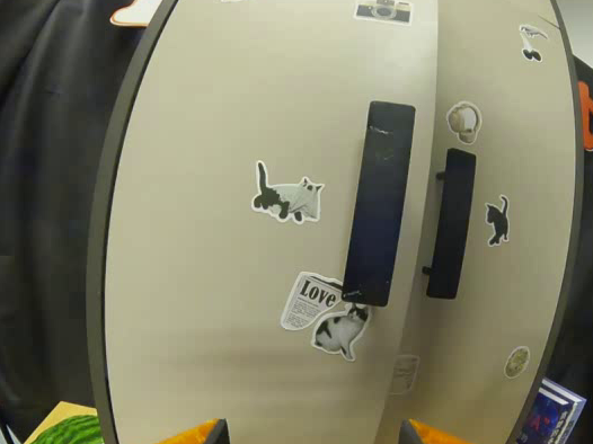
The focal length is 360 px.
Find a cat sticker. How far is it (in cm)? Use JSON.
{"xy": [289, 201], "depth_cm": 24.1}
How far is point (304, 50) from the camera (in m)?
0.22
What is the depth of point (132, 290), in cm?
25.8
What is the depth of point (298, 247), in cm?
24.4
